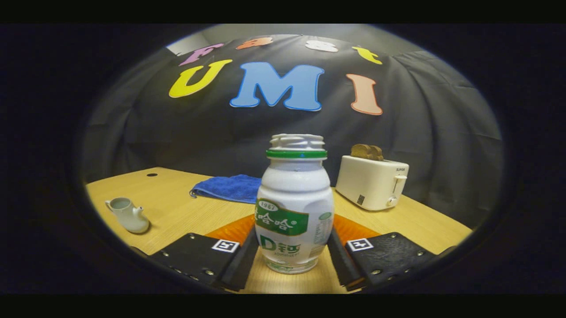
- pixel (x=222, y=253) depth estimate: 5.8 cm
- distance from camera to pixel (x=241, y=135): 46.4 cm
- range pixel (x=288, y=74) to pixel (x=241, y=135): 34.5 cm
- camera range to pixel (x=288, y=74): 39.4 cm
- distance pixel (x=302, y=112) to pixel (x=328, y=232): 45.9 cm
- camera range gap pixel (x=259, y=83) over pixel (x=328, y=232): 30.7 cm
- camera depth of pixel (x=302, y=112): 44.4 cm
